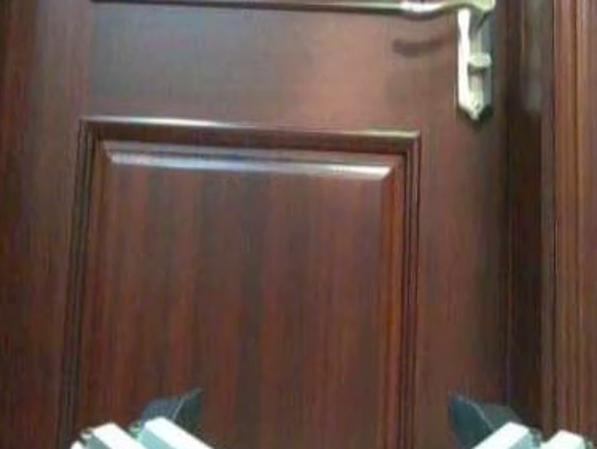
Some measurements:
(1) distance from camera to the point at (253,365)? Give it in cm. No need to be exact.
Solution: Close to 66 cm.
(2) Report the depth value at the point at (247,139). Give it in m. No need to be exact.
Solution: The depth is 0.68 m.
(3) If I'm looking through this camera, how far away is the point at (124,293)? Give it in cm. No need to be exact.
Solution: 67 cm from the camera.
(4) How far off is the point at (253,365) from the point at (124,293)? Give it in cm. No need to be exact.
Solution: The distance is about 18 cm.
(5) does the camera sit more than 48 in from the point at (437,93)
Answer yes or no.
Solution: no
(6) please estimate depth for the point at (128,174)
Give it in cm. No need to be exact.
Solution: Around 68 cm.
